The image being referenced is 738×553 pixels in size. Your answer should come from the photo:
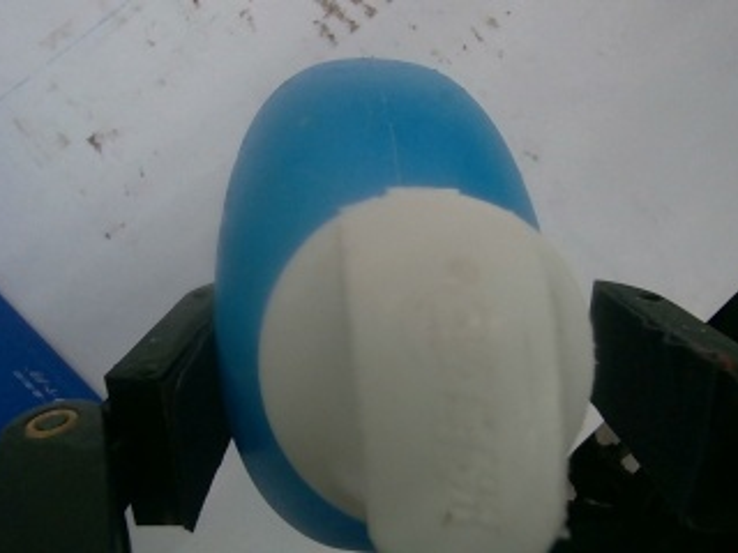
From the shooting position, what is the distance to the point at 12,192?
0.220 m

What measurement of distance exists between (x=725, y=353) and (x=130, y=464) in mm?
84

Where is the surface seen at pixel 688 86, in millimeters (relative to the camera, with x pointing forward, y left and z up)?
(254, -164, 97)

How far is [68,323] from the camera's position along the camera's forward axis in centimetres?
22.1

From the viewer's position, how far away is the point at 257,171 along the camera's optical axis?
2.79 inches

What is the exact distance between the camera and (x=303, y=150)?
0.067 meters

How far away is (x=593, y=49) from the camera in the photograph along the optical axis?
0.250 metres

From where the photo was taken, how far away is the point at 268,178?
6.7 centimetres

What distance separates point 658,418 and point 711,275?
0.726 feet

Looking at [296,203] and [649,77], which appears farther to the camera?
[649,77]

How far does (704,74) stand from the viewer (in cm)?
25.5

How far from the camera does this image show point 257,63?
0.761ft

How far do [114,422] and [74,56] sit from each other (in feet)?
0.721

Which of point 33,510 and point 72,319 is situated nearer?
point 33,510

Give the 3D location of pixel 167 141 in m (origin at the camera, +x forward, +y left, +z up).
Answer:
(0.227, 0.092, 0.061)

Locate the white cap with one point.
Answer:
[434,369]

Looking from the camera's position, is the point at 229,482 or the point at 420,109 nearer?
the point at 420,109

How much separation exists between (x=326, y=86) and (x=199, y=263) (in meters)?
0.167
